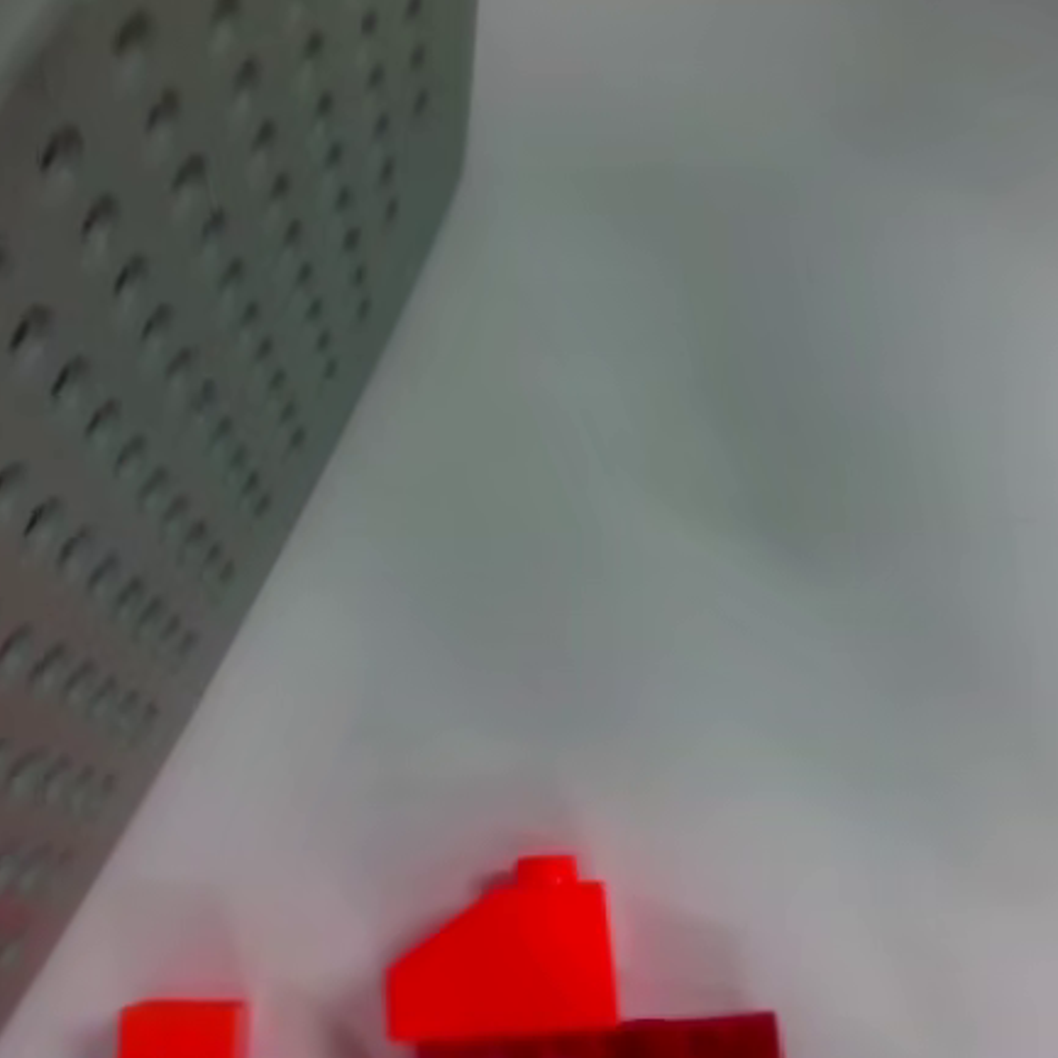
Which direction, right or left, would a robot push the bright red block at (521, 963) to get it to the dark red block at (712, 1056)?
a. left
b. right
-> b. right
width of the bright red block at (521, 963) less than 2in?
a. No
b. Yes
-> b. Yes
